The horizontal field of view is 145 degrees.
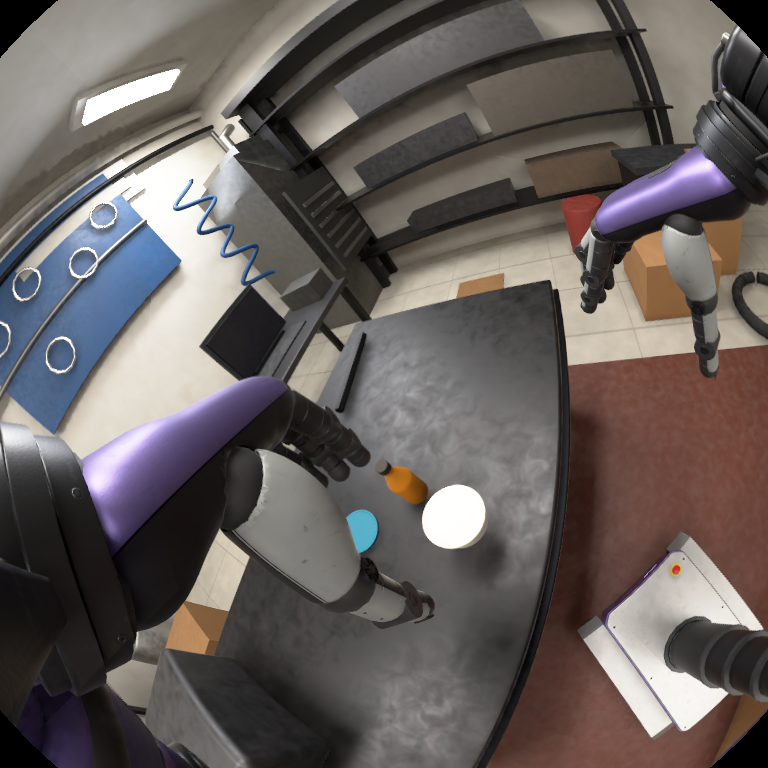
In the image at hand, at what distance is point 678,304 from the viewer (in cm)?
118.2

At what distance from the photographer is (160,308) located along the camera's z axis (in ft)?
7.430

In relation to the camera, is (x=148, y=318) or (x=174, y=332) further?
(x=174, y=332)

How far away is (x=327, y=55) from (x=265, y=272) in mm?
2394

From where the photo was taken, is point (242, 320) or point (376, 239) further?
point (376, 239)

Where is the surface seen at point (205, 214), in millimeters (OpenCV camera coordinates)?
(-1643, -1560, 2155)

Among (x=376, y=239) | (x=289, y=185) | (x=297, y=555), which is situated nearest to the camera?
(x=297, y=555)

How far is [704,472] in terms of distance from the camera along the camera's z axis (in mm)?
785

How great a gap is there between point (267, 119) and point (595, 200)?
297.8 cm

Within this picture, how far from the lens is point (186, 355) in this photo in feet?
8.155

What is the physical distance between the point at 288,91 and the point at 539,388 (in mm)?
3584

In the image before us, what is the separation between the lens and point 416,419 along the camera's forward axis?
915 mm

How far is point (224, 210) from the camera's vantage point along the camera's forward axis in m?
2.444

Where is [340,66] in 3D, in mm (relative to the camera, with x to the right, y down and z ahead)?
(-379, -2764, 1581)

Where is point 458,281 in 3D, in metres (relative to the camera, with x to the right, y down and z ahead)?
(0.721, -0.993, 2.769)

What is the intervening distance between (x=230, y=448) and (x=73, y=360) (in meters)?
2.775

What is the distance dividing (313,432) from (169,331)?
2.919 meters

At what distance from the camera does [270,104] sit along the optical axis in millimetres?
2049

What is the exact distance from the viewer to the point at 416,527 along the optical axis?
0.694m

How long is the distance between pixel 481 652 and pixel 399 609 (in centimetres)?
51.4

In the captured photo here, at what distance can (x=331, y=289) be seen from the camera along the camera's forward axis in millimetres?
2359

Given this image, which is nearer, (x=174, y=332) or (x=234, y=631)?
(x=234, y=631)

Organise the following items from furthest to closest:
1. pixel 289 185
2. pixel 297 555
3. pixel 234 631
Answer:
pixel 289 185 → pixel 234 631 → pixel 297 555
